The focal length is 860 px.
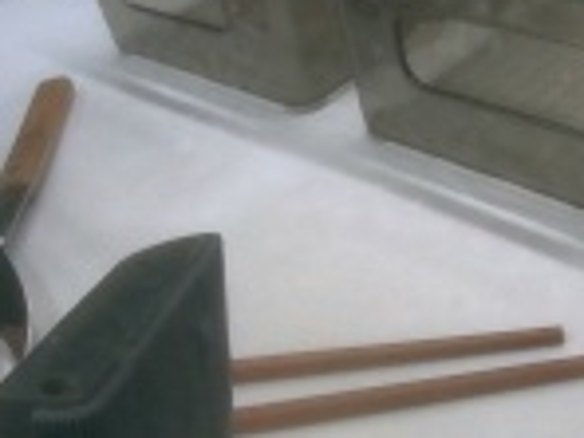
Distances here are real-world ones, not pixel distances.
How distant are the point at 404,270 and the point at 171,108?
6.60 inches

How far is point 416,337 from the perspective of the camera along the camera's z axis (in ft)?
0.812

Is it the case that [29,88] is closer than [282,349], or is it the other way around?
[282,349]

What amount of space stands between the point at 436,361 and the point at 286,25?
0.163 metres

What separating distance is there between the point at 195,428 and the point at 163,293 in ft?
0.048

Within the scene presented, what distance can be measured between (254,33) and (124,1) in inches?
3.77

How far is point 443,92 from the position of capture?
288 mm

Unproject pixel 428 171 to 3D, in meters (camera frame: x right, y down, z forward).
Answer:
(0.050, -0.017, 0.311)

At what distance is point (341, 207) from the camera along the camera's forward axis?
1.012 ft

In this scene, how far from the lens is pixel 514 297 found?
0.251 metres

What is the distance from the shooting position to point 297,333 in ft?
0.861

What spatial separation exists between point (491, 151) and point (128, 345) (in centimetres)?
23.0

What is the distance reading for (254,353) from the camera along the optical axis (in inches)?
10.24

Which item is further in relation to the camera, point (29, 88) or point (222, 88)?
point (29, 88)

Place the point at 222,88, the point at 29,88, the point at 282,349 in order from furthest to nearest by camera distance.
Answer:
the point at 29,88
the point at 222,88
the point at 282,349

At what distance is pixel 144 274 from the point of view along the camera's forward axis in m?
0.091

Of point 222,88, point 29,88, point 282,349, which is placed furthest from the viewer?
point 29,88

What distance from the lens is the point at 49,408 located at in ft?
0.229

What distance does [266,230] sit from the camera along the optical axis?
12.12 inches

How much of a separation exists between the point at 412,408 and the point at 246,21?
0.191 metres

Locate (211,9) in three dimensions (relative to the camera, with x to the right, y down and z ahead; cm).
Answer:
(-3.2, -8.8, 37.2)

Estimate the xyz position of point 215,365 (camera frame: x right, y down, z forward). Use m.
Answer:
(-0.008, 0.016, 0.096)
